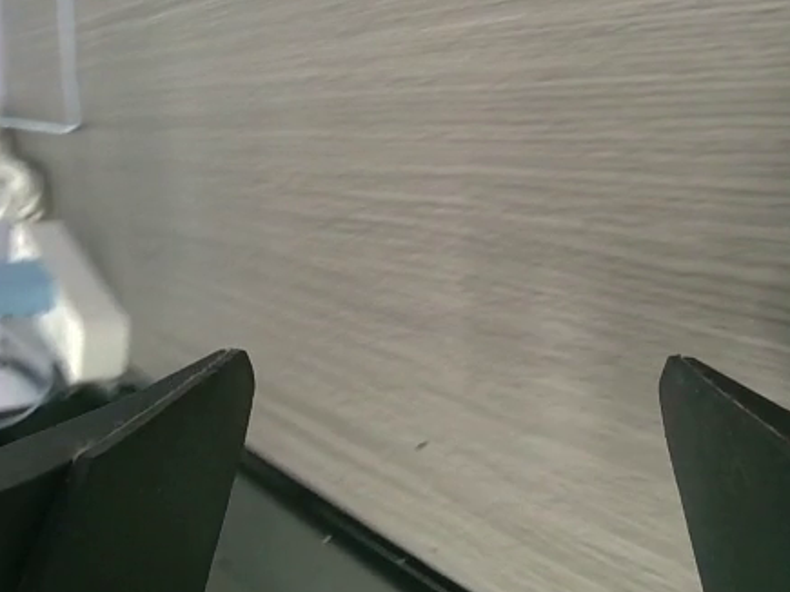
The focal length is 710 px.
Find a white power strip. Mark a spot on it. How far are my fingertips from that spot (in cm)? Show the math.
Where the fingertips would meet: pixel (452, 370), depth ≈ 14.9 cm
White power strip: pixel (86, 329), depth ≈ 45.9 cm
Forward = object depth − fingertip depth = 45.9 − 14.9 = 31.0 cm
Right of the fingertips ≈ -24.4 cm
Down from the fingertips ≈ 1.1 cm
Total distance = √(forward² + right² + down²) = √(31.0² + (-24.4)² + 1.1²) = 39.5 cm
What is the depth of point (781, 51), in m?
0.161
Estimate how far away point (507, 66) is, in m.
0.220
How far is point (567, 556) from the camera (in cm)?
22.3
